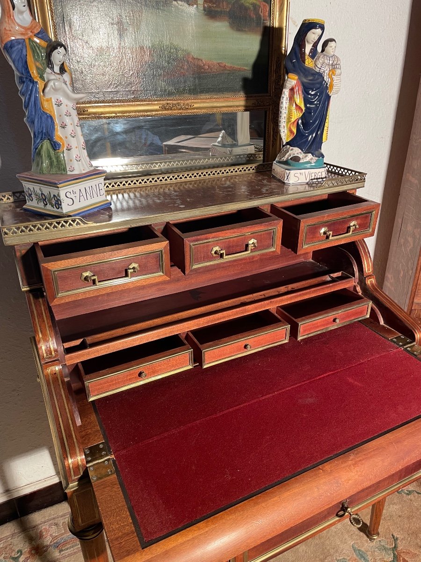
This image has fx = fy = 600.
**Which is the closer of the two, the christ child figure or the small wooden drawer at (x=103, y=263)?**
small wooden drawer

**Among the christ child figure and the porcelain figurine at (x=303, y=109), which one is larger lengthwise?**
porcelain figurine

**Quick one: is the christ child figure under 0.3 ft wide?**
Yes.

